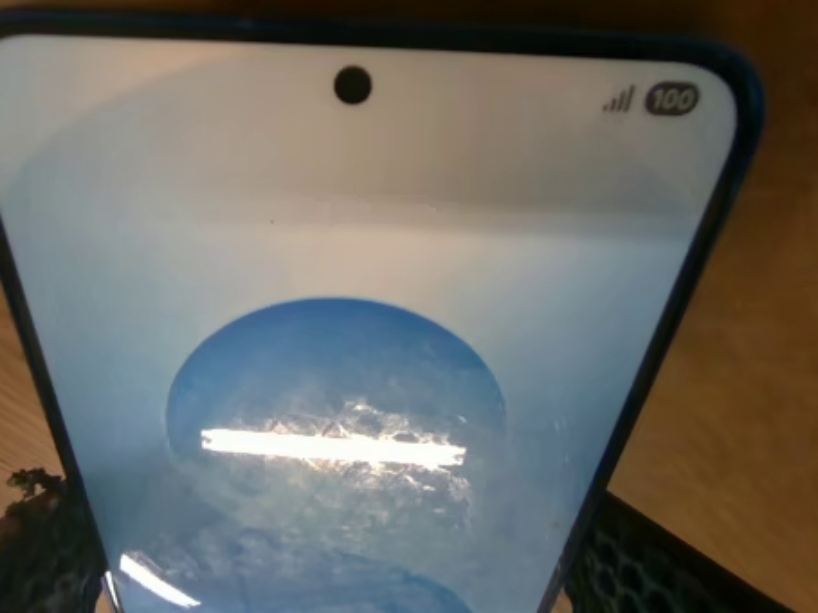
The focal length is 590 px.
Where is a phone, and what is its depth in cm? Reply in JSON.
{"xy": [352, 231], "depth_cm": 6.0}
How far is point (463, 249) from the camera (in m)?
0.061
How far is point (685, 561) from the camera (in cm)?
7.1
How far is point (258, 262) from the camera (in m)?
0.061
